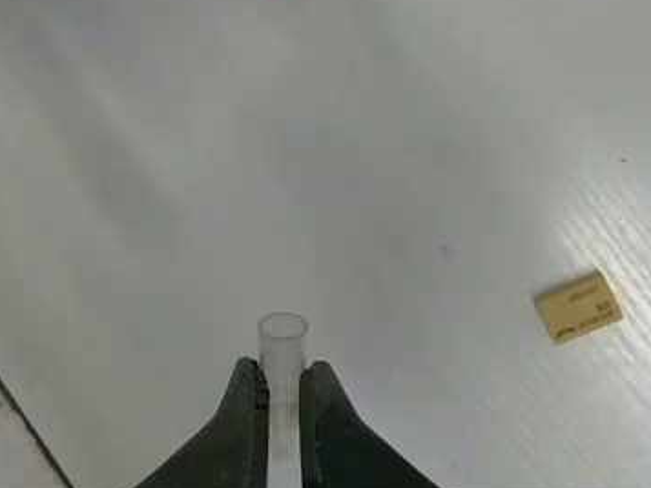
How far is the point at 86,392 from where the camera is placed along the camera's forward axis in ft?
1.345

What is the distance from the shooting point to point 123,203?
0.396 m

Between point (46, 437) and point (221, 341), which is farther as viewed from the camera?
point (46, 437)

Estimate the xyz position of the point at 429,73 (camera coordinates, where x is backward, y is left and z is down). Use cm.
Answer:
(-34.7, -4.9, -8.1)

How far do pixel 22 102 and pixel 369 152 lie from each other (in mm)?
206

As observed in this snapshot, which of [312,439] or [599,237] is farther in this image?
[599,237]

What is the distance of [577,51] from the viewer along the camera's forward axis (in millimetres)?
329

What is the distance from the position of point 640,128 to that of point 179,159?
0.226m

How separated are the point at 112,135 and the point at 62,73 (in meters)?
0.047

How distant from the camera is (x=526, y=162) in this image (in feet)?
1.108

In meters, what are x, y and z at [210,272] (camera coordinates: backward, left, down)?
(-0.384, 0.062, 0.015)

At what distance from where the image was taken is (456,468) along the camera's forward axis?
1.165ft

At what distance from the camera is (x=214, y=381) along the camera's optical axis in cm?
38.7

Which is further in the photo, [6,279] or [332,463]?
[6,279]

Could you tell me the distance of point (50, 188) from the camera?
408 millimetres

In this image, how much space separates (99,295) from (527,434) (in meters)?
0.242

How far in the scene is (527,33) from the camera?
13.15 inches

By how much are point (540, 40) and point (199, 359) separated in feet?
0.771

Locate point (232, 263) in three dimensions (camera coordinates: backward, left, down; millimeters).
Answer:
(-380, 50, 10)

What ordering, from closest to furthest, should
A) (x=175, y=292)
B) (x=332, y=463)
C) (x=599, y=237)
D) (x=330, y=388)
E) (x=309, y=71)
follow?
(x=332, y=463)
(x=330, y=388)
(x=599, y=237)
(x=309, y=71)
(x=175, y=292)

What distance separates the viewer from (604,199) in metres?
0.330

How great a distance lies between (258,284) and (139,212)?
7.9 cm

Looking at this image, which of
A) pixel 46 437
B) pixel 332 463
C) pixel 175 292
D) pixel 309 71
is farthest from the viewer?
pixel 46 437
